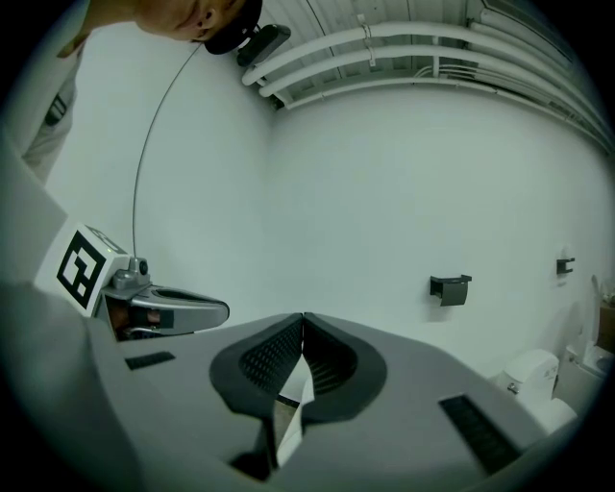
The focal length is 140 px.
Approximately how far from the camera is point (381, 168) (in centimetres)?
72.0

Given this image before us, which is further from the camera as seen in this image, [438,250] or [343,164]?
[343,164]

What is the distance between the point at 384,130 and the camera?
72.2 cm

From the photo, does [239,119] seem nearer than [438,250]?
No

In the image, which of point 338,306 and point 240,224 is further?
point 240,224

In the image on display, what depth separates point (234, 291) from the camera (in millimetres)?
788

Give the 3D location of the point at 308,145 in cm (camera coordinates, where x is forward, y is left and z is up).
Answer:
(93.8, -1.4, 71.1)

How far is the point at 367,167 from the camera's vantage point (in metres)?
0.753

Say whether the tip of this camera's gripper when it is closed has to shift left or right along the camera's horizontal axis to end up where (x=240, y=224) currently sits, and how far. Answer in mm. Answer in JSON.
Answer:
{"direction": "left", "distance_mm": 407}

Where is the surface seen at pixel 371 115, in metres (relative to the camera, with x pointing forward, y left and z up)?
(0.766, -0.449, 0.889)

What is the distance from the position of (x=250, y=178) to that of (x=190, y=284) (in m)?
0.760

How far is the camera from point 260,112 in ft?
3.196

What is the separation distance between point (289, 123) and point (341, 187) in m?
0.842

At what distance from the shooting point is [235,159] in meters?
0.801

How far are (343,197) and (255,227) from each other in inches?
24.07

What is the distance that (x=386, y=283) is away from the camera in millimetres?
655

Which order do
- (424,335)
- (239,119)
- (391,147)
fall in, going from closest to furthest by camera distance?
(424,335), (391,147), (239,119)

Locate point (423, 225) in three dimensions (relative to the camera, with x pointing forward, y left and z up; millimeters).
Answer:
(607, -580, 89)

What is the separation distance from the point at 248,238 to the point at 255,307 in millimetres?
469

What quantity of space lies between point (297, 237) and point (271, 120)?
118.0 cm

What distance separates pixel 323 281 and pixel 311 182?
2.027ft

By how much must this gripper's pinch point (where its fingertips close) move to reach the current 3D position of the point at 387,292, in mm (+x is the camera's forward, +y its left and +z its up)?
(542, -410, -194)

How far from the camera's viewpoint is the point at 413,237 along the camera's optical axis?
0.623 metres

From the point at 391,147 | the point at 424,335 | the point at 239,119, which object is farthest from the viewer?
the point at 239,119

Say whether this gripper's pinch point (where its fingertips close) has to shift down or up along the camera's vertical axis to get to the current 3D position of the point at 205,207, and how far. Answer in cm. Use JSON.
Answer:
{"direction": "up", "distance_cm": 23.7}

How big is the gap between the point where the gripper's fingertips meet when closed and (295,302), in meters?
0.804

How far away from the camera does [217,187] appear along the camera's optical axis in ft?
2.304
